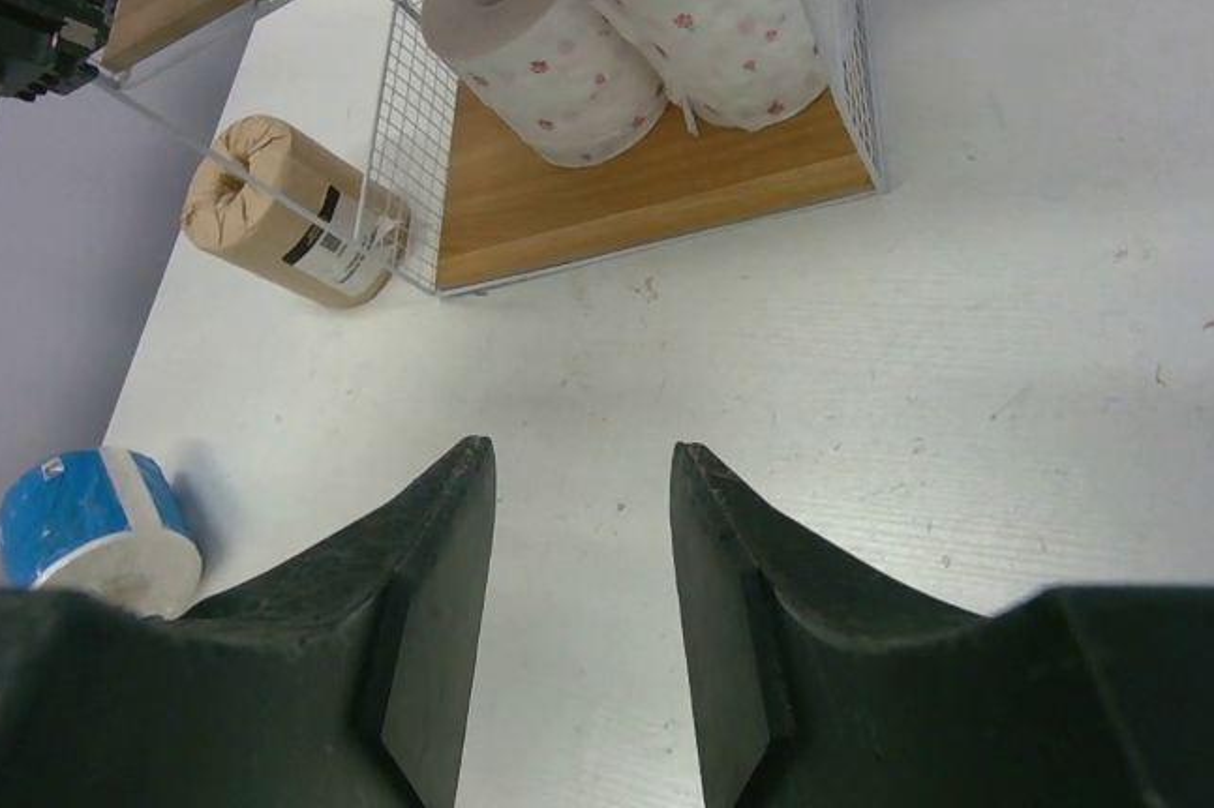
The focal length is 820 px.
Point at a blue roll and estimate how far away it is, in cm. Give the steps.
Location: (98, 527)
Edges: (1, 502), (198, 547)
Size in the image = √((198 - 1)² + (547 - 502)²) = 202 px
True size ≈ 13.7 cm
Depth = focal length × true size / size in the image = 820 × 13.7 / 202 = 55.6 cm
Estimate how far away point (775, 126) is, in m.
0.46
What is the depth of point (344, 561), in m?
0.09
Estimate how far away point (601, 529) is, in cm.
44.6
